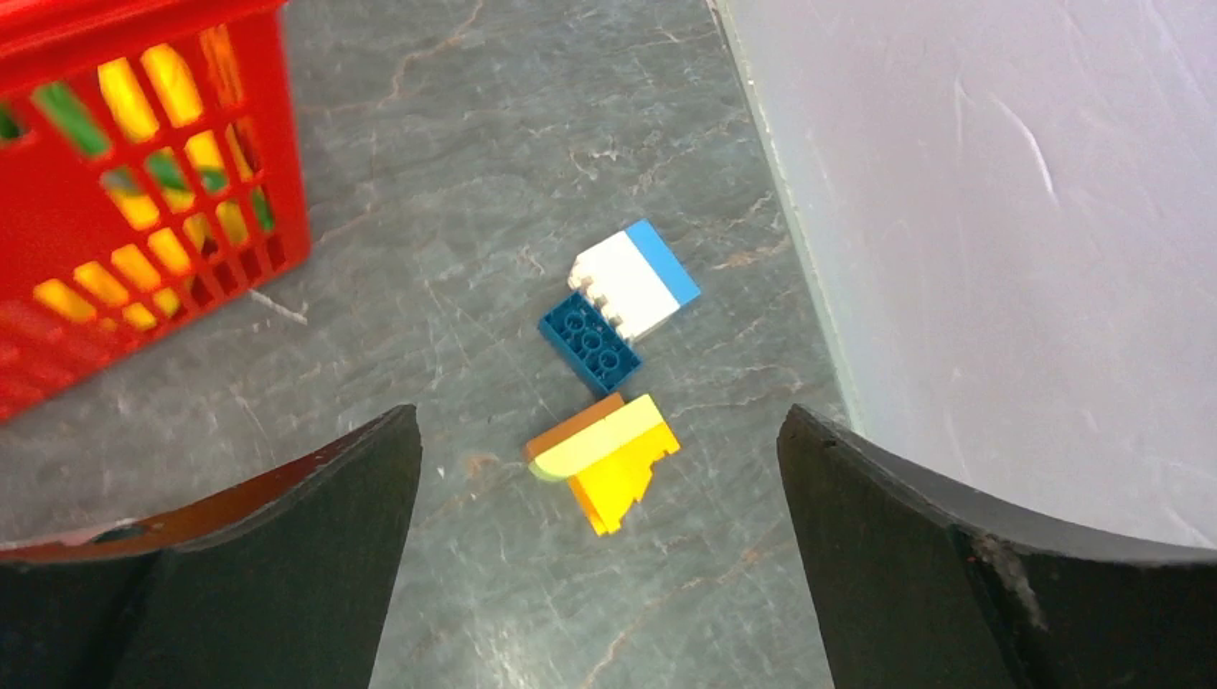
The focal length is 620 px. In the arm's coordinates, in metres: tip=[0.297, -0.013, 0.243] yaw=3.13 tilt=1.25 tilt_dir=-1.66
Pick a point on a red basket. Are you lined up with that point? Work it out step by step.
Red basket: at (115, 273)
Spot straight below the gripper: (510, 510)
Offset right in the image ≈ -0.185 m
Offset up in the image ≈ 0.086 m
Image right, in the arm's axes = (cos(yaw), sin(yaw)) = (cos(3.13), sin(3.13)) = (-1.000, 0.012)
Image up, in the arm's axes = (-sin(yaw), cos(yaw)) = (-0.012, -1.000)
Move = offset right · image right + offset up · image up = -0.185 · (-1.000, 0.012) + 0.086 · (-0.012, -1.000) = (0.184, -0.088) m
New position = tip + move = (0.297, -0.013) + (0.184, -0.088) = (0.481, -0.101) m
Length of the move = √(0.184² + (-0.088)²) = 0.204 m
Lined up (within 0.02 m)? 0.204 ≥ 0.02, so no
